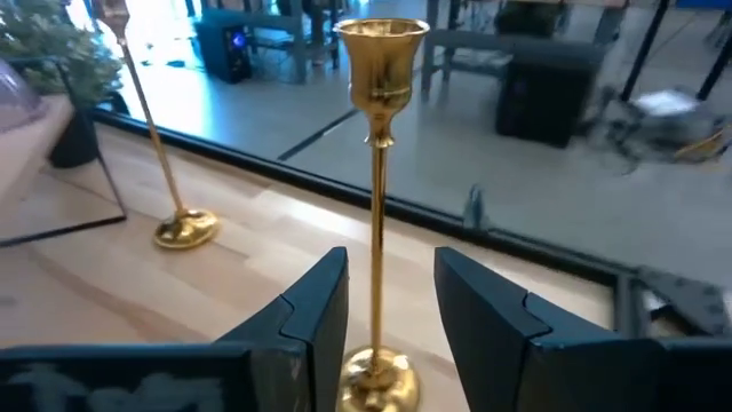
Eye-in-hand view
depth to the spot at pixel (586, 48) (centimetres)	225
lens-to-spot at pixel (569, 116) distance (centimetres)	232
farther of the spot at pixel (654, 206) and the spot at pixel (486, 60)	spot at pixel (486, 60)
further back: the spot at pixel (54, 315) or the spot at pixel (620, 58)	spot at pixel (620, 58)
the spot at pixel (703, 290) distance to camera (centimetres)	32
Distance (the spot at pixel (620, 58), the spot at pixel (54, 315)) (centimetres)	382
